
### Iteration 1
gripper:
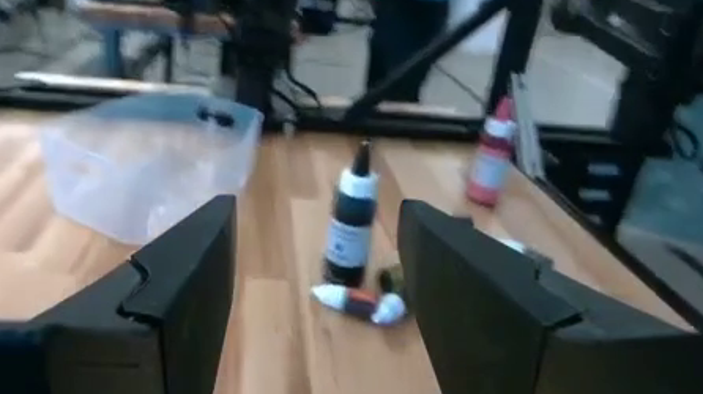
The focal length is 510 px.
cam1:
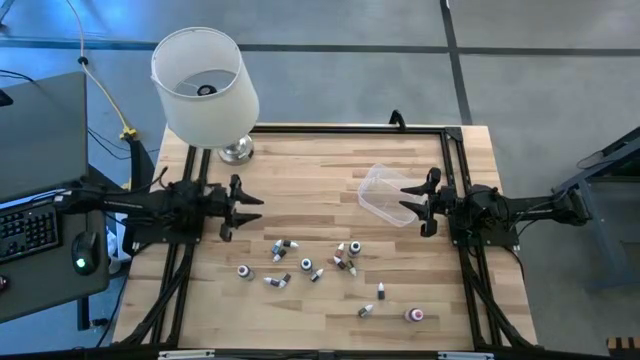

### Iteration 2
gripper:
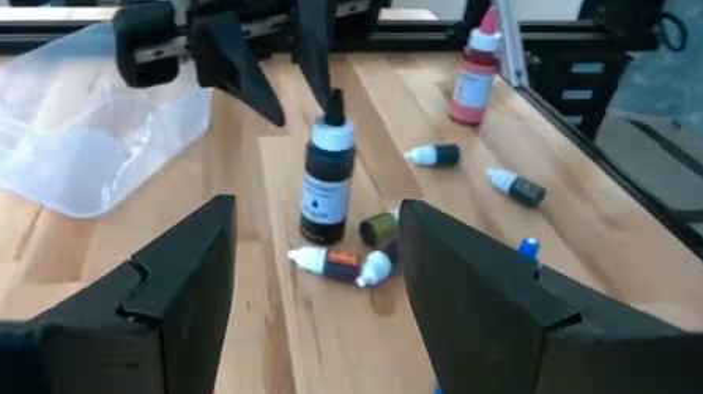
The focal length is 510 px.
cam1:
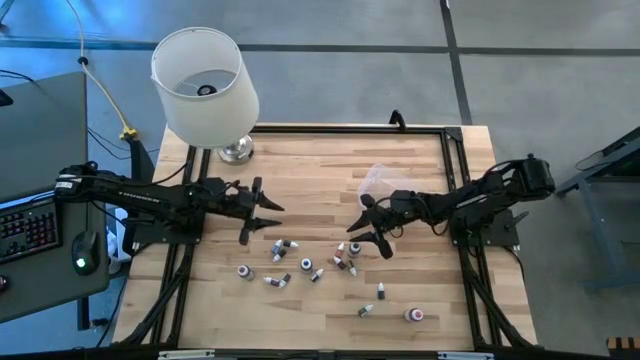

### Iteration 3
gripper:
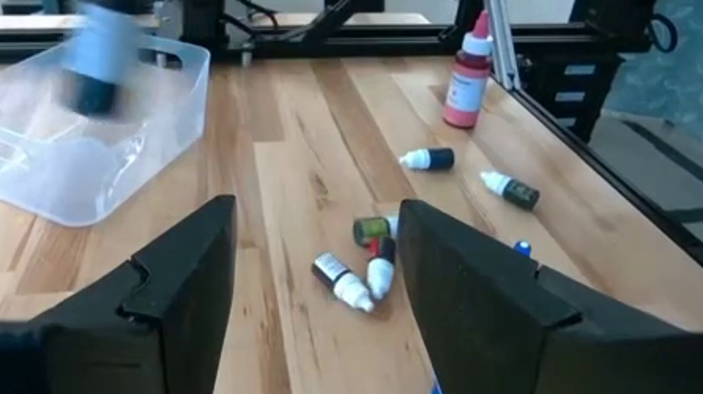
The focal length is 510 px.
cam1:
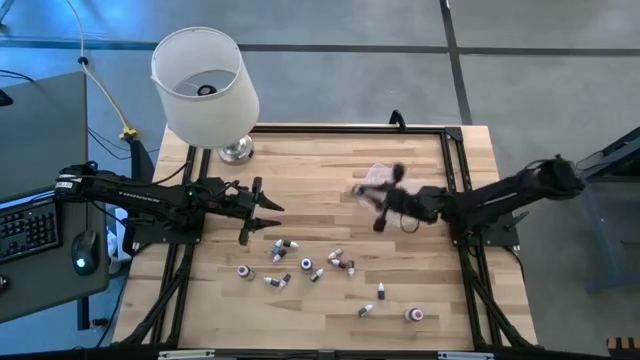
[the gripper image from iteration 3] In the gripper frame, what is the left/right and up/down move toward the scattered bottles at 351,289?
Slide 3.5 centimetres right and 15.3 centimetres down.

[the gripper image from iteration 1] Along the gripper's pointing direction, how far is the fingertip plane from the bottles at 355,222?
Approx. 25.1 centimetres.

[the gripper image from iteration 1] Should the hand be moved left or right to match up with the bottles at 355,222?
I'm going with right.

